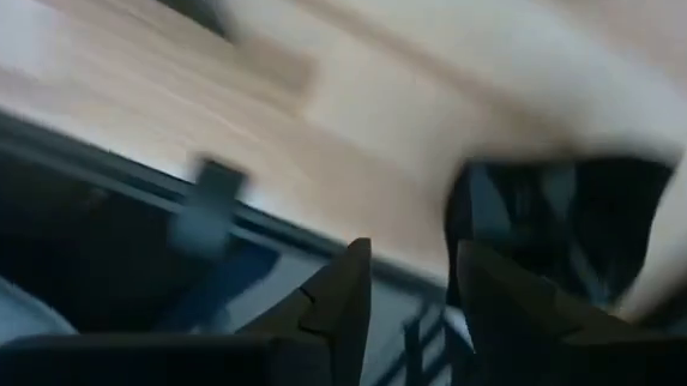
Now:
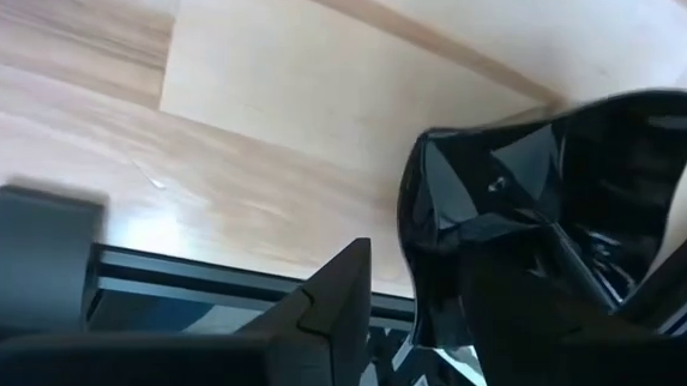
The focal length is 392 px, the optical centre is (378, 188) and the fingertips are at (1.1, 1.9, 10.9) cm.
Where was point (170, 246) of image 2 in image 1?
[279, 208]
